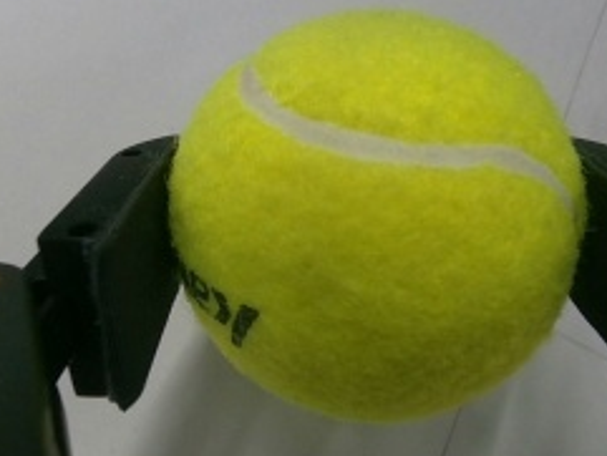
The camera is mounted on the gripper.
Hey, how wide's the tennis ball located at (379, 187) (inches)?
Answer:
My estimate is 2.6 in.
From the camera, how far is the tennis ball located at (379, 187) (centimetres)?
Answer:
Somewhere near 7.2 cm.
